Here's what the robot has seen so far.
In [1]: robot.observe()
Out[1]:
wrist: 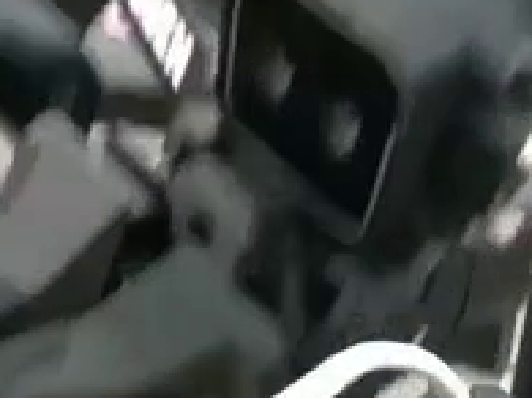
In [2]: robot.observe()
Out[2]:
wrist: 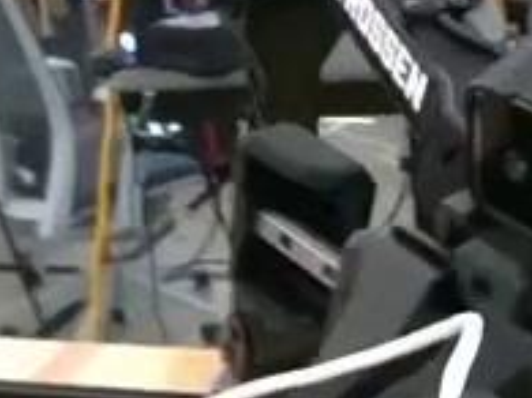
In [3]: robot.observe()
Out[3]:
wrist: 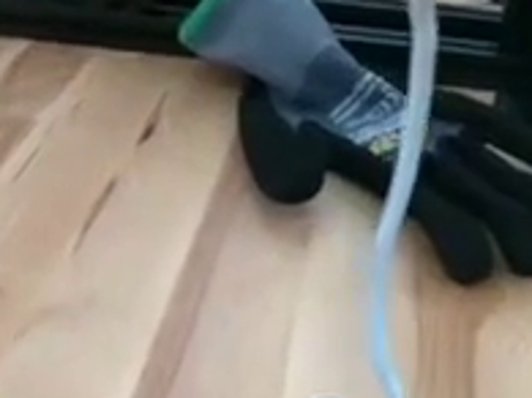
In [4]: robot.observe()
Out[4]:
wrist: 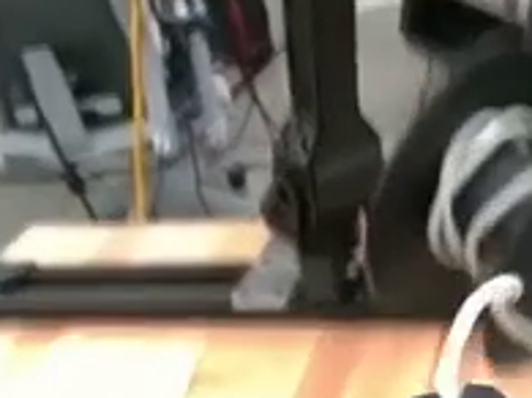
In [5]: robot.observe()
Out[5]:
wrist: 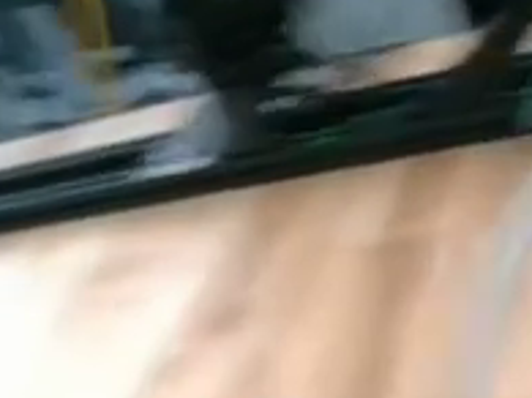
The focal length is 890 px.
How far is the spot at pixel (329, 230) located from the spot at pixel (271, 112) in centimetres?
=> 10.9 cm
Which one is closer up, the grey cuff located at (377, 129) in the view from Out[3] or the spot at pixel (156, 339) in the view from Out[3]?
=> The spot at pixel (156, 339) in the view from Out[3]
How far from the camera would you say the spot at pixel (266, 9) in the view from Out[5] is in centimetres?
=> 53.2 cm
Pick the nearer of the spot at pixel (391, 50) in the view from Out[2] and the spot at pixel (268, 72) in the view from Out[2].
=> The spot at pixel (391, 50) in the view from Out[2]
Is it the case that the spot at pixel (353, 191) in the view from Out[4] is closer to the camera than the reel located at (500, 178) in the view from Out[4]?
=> No
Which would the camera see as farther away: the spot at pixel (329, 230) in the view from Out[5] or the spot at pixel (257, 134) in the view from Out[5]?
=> The spot at pixel (257, 134) in the view from Out[5]
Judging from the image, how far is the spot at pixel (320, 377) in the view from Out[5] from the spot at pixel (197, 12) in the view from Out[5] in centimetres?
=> 23.3 cm
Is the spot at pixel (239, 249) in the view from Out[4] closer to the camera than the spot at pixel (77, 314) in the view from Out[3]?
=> No
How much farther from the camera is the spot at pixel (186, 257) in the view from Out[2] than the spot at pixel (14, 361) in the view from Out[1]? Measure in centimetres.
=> 250.3 cm
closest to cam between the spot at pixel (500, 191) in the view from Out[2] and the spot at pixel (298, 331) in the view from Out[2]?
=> The spot at pixel (500, 191) in the view from Out[2]
